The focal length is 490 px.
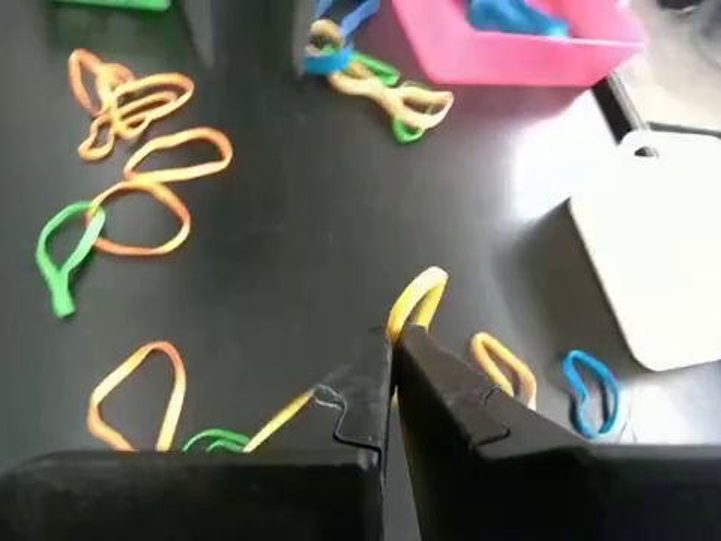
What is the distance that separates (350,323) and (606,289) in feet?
0.794

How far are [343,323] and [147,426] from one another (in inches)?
5.31

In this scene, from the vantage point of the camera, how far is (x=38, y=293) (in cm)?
27.9

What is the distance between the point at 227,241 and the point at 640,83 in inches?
98.87

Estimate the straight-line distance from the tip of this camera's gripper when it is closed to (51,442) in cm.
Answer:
23.2

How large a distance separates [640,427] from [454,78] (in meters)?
0.350

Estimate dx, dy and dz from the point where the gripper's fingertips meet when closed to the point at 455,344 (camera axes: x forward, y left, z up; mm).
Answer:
(250, -61, -37)

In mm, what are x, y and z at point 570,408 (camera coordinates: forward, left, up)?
(369, -157, -103)

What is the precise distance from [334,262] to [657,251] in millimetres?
250

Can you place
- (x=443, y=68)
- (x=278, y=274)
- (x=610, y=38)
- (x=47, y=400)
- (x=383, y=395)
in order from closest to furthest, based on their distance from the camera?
(x=383, y=395) < (x=47, y=400) < (x=278, y=274) < (x=443, y=68) < (x=610, y=38)

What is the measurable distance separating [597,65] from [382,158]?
288 mm

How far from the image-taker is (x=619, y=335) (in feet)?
1.372

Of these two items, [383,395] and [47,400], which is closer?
[383,395]

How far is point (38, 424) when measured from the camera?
0.252 meters

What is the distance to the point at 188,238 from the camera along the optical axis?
325mm

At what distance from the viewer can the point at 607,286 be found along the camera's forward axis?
1.407 ft

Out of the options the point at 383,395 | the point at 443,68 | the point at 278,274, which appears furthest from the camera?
the point at 443,68

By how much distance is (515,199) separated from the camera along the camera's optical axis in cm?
44.8

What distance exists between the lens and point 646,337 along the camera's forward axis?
397mm

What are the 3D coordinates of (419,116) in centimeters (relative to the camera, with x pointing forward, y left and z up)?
(43.1, -5.2, 13.6)

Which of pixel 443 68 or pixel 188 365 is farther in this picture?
pixel 443 68

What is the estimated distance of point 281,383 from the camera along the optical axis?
0.304 m

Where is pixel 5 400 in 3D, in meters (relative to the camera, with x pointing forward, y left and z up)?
(0.252, 0.186, -0.068)

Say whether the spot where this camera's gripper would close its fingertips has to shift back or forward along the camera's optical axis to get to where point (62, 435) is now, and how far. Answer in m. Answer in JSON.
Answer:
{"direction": "forward", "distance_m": 0.144}

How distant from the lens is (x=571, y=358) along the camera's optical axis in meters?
0.380

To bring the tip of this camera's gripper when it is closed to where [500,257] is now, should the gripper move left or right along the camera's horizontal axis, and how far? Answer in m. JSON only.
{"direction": "right", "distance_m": 0.108}

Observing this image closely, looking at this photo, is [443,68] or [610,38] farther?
[610,38]
